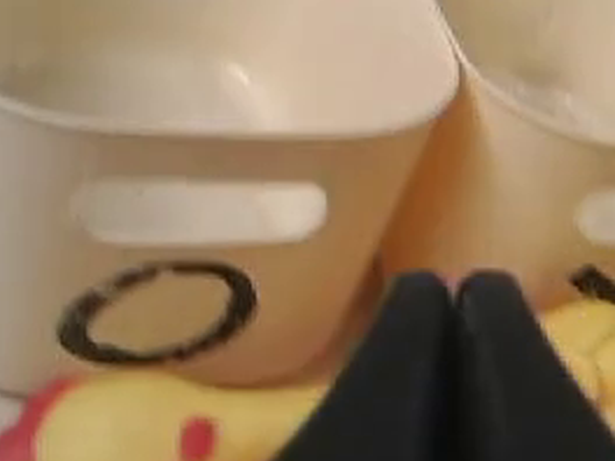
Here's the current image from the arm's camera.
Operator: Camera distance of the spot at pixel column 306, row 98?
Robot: Approximately 55.9 cm.
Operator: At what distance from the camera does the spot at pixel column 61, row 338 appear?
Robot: Depth: 41.6 cm.
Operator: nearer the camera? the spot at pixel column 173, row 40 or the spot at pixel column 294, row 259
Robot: The spot at pixel column 294, row 259, I think.
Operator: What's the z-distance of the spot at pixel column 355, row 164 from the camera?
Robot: It's roughly 37.6 cm from the lens.
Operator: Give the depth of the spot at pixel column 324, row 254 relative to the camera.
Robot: 41.3 cm, roughly.
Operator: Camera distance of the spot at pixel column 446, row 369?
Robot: Maybe 9.7 cm.
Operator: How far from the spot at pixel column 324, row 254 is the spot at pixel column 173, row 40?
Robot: approx 22.6 cm
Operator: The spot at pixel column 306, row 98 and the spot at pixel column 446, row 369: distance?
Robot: About 46.8 cm, straight-line.
